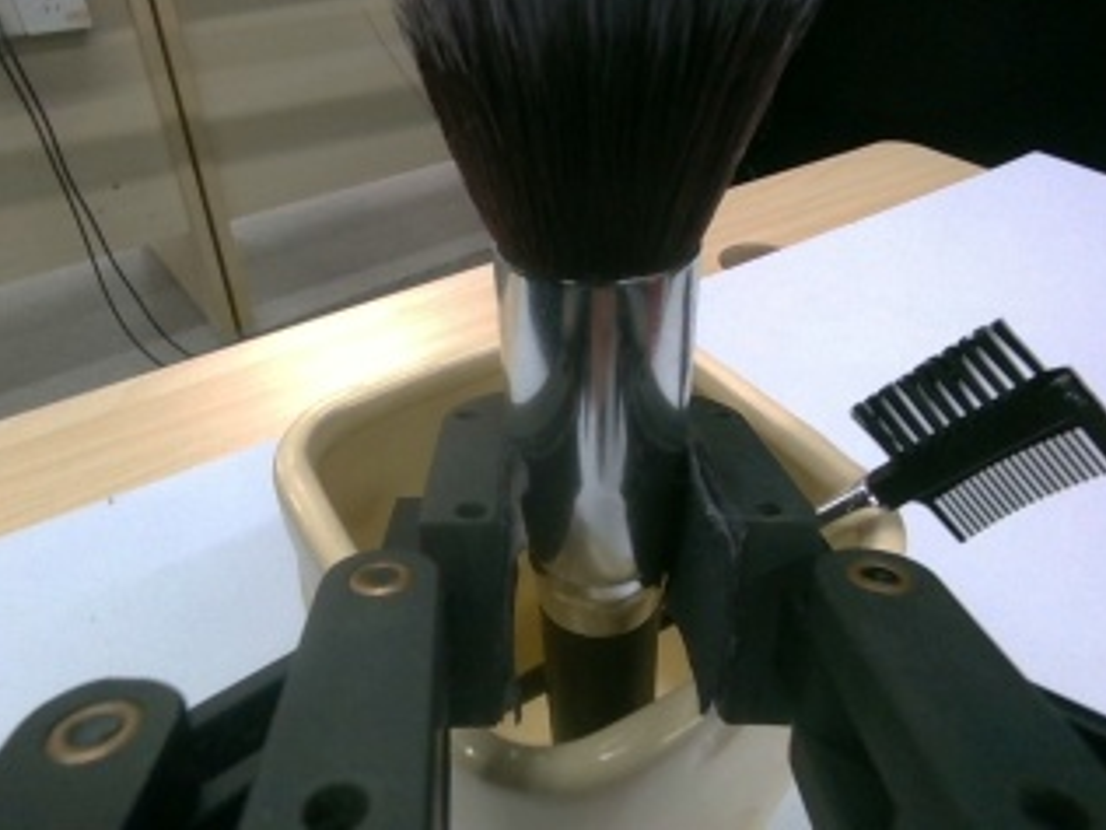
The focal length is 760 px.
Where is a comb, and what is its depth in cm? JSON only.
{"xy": [992, 425], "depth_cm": 10.1}
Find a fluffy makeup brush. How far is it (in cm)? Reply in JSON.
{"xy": [600, 85], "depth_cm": 6.1}
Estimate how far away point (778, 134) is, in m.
1.366
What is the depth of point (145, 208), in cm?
124.6
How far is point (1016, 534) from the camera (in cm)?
25.5
